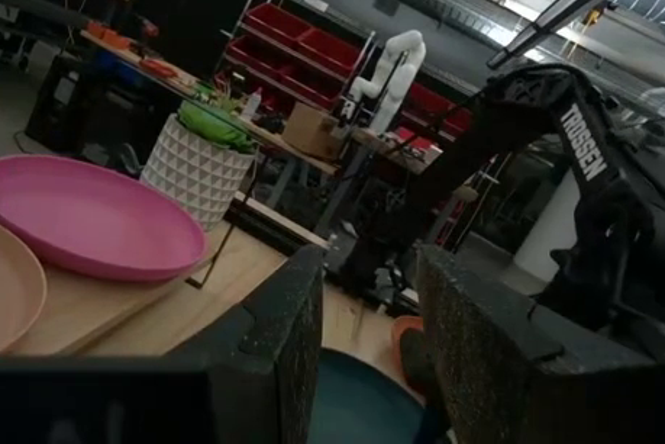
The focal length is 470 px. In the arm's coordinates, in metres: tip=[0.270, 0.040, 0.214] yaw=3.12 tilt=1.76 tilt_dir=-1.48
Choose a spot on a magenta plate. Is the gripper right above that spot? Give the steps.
Magenta plate: pixel (100, 225)
Spot straight below the gripper: below the image
Offset right in the image: about -0.178 m
Offset up in the image: about 0.341 m
Image right, in the arm's axes = (cos(yaw), sin(yaw)) = (cos(3.12), sin(3.12)) = (-1.000, 0.022)
Image up, in the arm's axes = (-sin(yaw), cos(yaw)) = (-0.022, -1.000)
Move = offset right * image right + offset up * image up = -0.178 * (-1.000, 0.022) + 0.341 * (-0.022, -1.000) = (0.170, -0.345) m
New position = tip + move = (0.270, 0.040) + (0.170, -0.345) = (0.440, -0.305) m
Distance to move = sqrt(0.170^2 + (-0.345)^2) = 0.385 m
Lined up (within 0.02 m)? 0.385 >= 0.02, so no
